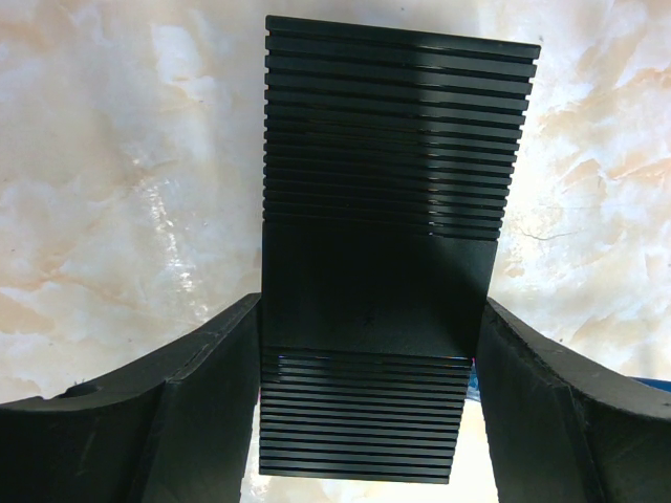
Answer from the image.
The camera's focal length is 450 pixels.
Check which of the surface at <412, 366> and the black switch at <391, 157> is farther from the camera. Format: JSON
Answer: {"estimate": "surface at <412, 366>"}
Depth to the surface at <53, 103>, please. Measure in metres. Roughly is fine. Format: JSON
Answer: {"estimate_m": 0.15}
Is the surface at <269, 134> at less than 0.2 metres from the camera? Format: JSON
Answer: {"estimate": true}
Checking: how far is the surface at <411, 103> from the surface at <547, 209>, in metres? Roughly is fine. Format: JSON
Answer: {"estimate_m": 0.09}
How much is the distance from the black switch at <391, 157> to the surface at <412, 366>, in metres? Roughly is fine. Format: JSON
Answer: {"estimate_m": 0.06}
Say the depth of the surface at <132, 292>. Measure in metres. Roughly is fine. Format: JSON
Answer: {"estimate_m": 0.17}
